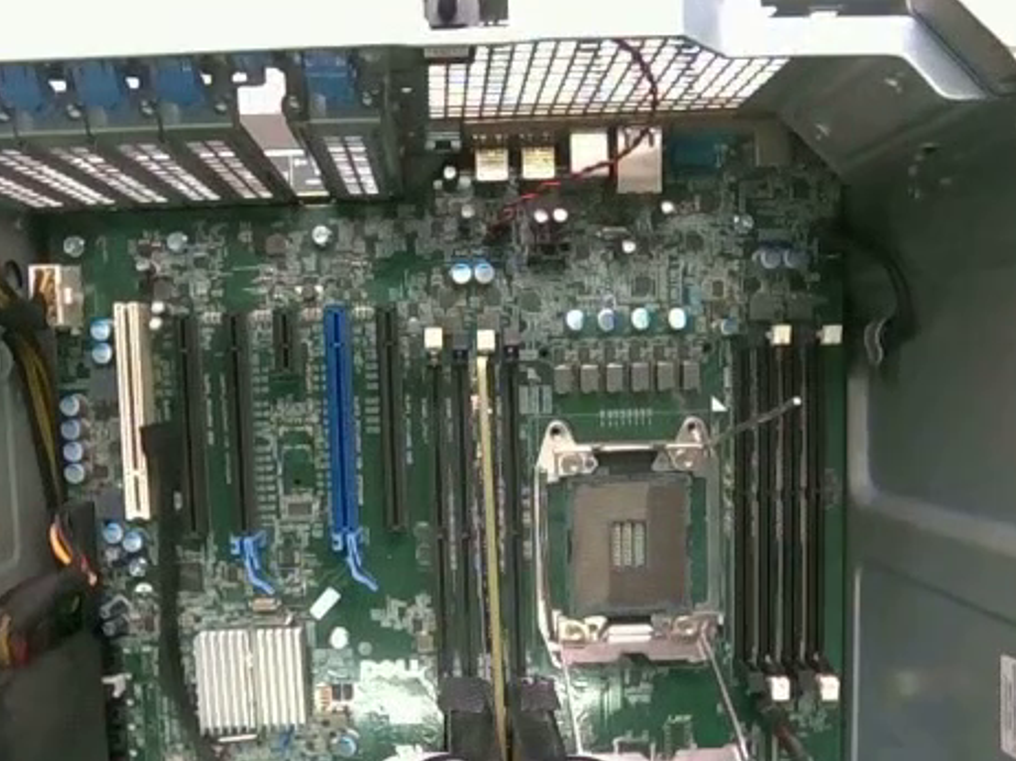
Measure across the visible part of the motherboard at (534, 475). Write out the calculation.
Physical span: about 30.9 cm
Edge pixels: (97, 511), (842, 451)
Span in pixels = sqrt((842 - 97)^2 + (511 - 451)^2) = 747 px
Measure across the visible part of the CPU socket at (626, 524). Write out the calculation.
Physical span: about 8.7 cm
Edge pixels: (626, 440), (626, 654)
Span in pixels = 654 - 440 = 214 px
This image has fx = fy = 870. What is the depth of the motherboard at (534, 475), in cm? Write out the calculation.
Depth = focal length * physical span / span in pixels = 870 * 30.9 / 747 = 36.0 cm
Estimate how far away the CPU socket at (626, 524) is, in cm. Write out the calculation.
Depth = focal length * physical span / span in pixels = 870 * 8.7 / 214 = 35.4 cm
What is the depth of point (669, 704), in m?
0.366
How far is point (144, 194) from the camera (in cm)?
32.1
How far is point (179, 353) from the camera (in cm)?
34.3
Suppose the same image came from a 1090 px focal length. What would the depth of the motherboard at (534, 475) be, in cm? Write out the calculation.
Depth = focal length * physical span / span in pixels = 1090 * 30.9 / 747 = 45.1 cm
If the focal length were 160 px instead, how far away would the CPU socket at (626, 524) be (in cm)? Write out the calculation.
Depth = focal length * physical span / span in pixels = 160 * 8.7 / 214 = 6.5 cm
